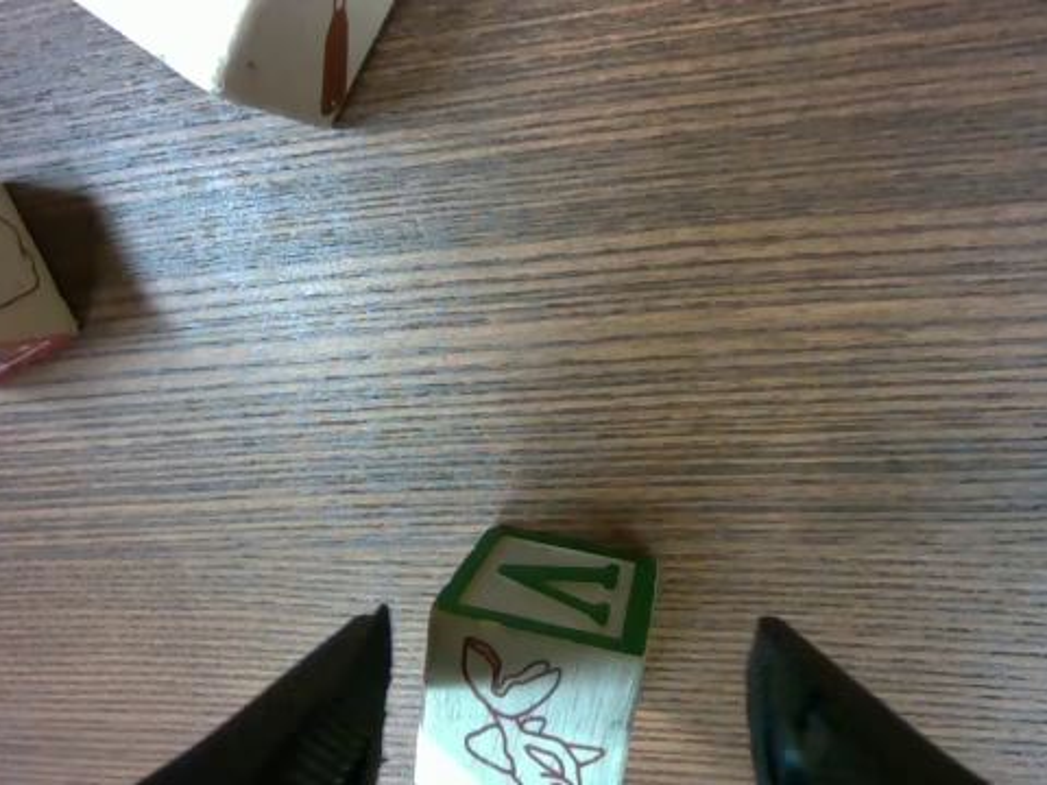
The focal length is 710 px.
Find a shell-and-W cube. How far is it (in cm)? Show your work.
Pixel: (544, 607)
Edge pixels: (428, 650), (639, 684)
Apparent span = √((639 - 428)² + (684 - 650)²) = 214 px
Real span ≈ 2.9 cm
Distance from the camera = focal length × real span / apparent span = 710 × 2.9 / 214 = 9.6 cm
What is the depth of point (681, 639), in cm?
12.2
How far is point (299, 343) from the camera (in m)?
0.124
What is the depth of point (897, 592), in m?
0.113
